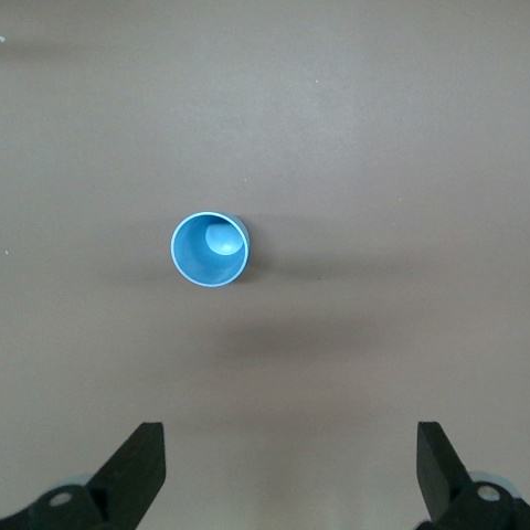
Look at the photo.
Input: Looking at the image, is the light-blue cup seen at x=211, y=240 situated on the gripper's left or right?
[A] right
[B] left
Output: [B] left
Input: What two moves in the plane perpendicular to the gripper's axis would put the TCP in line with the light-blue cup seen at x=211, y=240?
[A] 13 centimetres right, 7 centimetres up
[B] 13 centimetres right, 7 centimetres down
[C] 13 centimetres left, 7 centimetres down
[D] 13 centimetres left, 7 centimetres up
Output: [D] 13 centimetres left, 7 centimetres up
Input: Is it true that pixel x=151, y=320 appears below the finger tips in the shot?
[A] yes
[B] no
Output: [B] no
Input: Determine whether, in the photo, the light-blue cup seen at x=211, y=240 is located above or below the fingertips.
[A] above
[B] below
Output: [A] above
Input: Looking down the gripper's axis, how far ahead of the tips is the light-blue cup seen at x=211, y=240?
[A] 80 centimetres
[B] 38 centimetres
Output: [B] 38 centimetres
